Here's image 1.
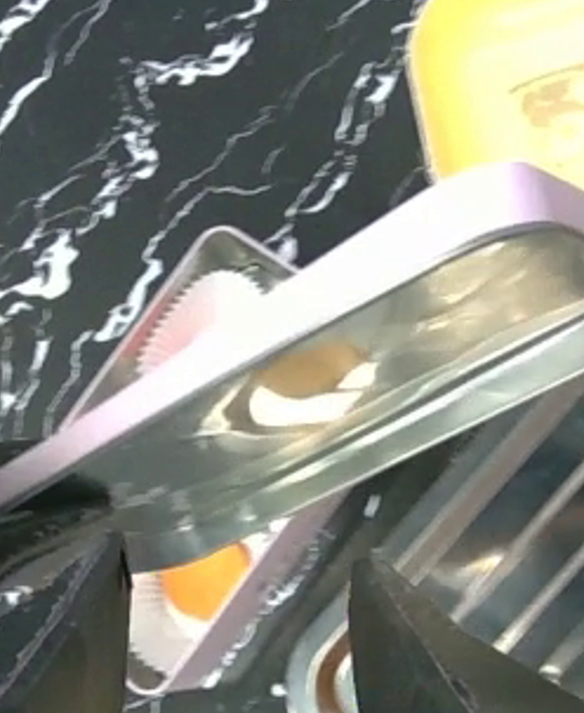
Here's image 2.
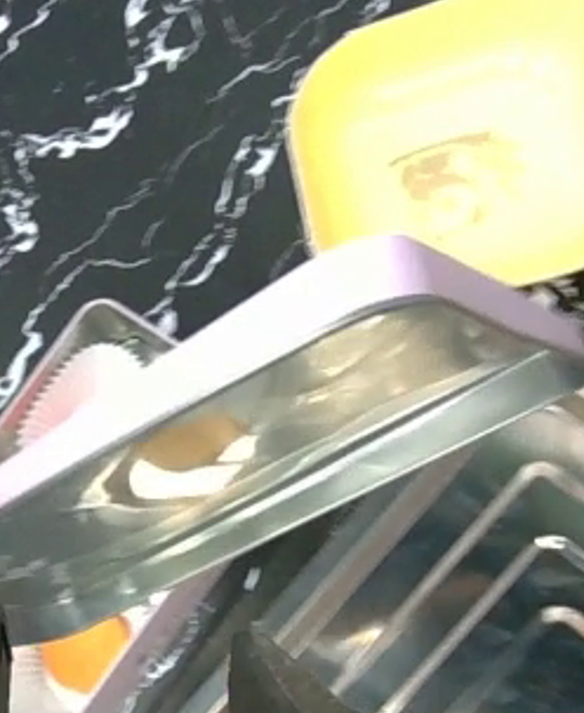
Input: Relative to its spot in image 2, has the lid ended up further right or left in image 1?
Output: right
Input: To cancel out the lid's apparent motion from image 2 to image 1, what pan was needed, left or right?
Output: right
